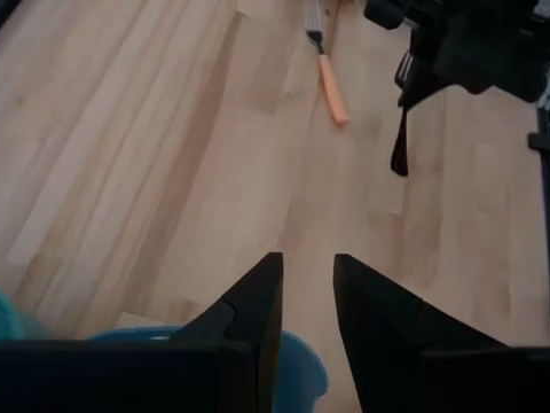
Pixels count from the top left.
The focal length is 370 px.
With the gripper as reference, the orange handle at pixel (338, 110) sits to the right.
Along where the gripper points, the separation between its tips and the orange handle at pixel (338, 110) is 396 mm.
